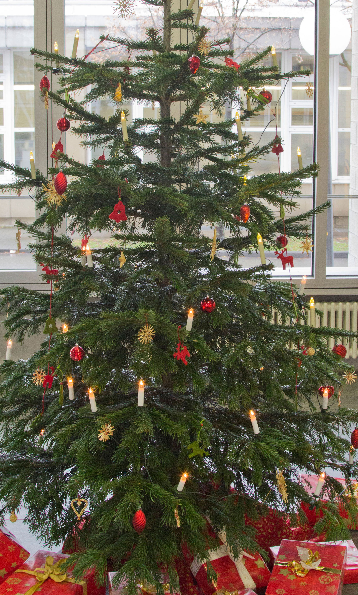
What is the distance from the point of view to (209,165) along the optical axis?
2312 millimetres

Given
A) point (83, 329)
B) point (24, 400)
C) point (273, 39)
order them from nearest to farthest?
point (83, 329) → point (24, 400) → point (273, 39)

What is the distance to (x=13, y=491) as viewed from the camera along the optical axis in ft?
6.93

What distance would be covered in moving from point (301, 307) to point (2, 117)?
2.73 meters

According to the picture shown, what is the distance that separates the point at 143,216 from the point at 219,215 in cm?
31

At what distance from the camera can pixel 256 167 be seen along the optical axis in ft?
14.5

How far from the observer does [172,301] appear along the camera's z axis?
7.59ft

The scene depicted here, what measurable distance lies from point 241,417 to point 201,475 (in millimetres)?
231

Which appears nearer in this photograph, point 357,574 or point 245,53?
point 357,574

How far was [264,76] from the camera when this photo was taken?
7.27ft

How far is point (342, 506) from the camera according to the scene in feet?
7.82

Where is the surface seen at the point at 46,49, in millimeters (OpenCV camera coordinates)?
(-808, -1514, 4102)

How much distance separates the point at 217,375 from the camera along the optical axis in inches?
84.5

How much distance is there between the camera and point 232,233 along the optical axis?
2242 mm

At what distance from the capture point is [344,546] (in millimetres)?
2396

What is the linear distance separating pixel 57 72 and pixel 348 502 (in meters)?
1.75

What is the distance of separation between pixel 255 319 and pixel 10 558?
1.10 metres

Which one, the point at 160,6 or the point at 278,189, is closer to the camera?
the point at 278,189

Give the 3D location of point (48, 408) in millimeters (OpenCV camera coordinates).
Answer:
(-425, 362, 2276)

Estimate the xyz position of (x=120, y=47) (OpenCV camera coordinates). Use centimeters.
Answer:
(-36, -156, 419)

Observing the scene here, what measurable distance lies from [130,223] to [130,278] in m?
0.36

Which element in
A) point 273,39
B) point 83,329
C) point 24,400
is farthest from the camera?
point 273,39
